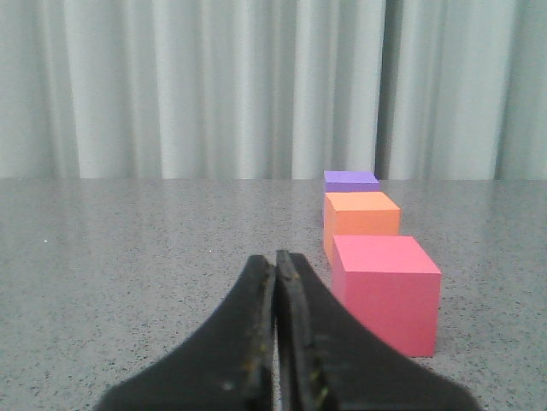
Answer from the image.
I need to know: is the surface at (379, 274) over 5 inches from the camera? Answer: Yes
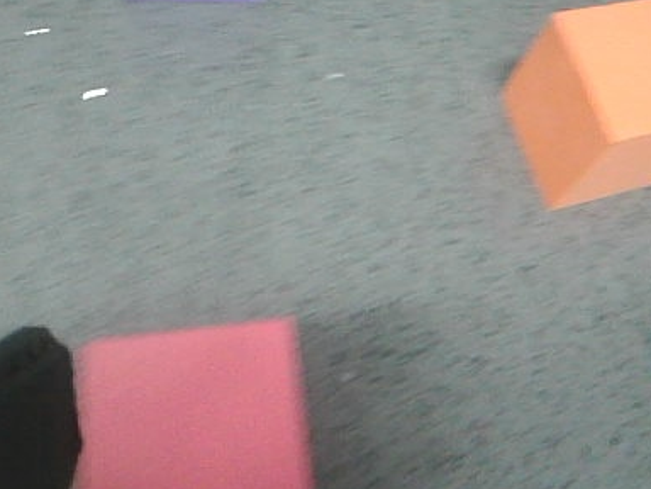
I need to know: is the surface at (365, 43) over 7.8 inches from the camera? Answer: Yes
